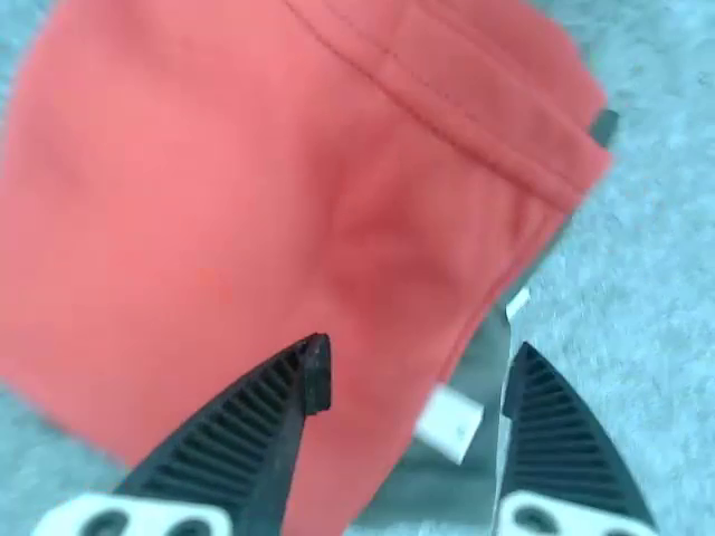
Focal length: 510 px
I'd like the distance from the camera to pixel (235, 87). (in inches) About 6.8 inches.
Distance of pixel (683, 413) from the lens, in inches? About 9.3 inches.
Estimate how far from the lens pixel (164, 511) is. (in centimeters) About 7.2 centimeters.
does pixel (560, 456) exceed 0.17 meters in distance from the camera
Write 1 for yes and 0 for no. 0
